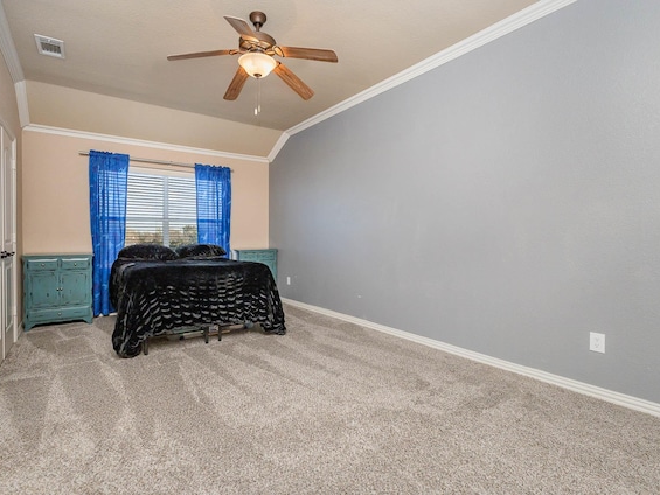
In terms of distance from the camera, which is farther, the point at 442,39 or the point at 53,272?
the point at 53,272

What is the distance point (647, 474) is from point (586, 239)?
1.37m

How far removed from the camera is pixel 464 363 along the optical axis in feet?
9.71

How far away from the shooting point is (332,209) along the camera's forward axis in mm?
4680

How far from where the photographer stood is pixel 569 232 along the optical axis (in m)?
2.51

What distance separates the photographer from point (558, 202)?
8.41ft

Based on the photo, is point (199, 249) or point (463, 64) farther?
point (199, 249)

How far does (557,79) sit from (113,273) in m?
4.98

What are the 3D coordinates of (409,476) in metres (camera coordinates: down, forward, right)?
(1.00, 1.55, 0.34)

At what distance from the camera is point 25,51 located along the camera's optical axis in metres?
3.10

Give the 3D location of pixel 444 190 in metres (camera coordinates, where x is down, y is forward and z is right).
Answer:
(-0.52, 3.31, 1.05)

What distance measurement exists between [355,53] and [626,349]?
9.97ft

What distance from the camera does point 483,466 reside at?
1.63m

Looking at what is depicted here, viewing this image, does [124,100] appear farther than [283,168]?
No

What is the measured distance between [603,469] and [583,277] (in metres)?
1.24

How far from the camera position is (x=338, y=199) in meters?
4.58

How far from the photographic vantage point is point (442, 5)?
2591mm

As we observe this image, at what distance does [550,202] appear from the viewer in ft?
8.54

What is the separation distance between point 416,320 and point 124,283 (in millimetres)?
2810

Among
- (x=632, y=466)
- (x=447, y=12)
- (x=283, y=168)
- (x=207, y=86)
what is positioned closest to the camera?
(x=632, y=466)

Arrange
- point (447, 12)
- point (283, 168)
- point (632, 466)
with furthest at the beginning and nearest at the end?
point (283, 168)
point (447, 12)
point (632, 466)

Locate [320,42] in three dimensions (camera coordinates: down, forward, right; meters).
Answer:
(-1.76, 3.03, -0.09)

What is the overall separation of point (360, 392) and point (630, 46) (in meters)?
2.77
